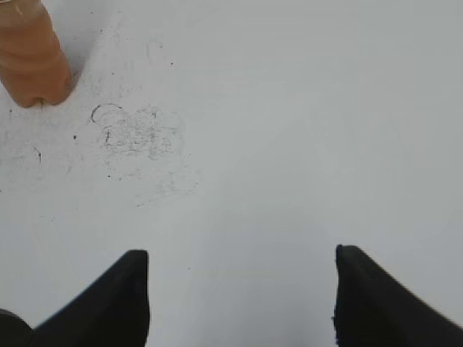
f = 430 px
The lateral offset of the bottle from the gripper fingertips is 17.3 centimetres to the left.
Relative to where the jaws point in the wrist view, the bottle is 5.1 centimetres up.
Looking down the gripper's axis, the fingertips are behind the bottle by 26.5 centimetres.
